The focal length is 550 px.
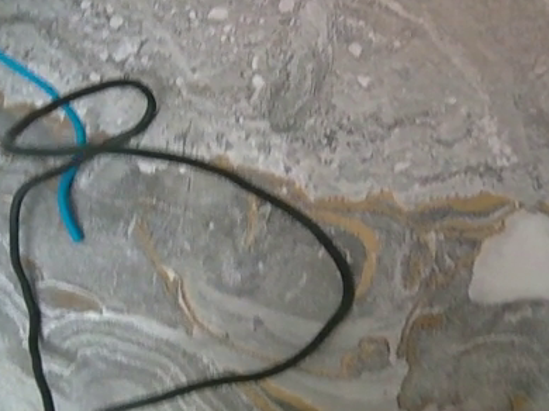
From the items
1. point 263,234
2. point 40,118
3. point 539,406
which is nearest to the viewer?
point 539,406

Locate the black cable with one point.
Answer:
(328, 266)

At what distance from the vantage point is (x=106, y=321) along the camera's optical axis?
117mm

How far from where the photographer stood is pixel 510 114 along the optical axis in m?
0.099

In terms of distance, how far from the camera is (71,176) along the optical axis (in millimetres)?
126

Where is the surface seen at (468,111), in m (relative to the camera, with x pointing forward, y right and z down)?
(0.102, 0.036, -0.018)

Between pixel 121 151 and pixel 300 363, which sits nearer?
pixel 300 363

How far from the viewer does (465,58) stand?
10.4 centimetres

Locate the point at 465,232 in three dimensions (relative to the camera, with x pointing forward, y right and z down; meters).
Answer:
(0.098, 0.035, 0.005)

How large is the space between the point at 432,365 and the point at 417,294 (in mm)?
13

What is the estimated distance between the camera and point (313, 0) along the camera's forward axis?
116 mm

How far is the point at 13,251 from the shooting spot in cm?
12.7

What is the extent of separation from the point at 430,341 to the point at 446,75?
0.165 ft

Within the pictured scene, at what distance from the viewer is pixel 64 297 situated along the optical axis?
121 millimetres

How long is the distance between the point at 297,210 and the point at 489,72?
4.5 centimetres

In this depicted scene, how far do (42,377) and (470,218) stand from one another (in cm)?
9.4

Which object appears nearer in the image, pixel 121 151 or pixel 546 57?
pixel 546 57

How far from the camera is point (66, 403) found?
0.116 metres
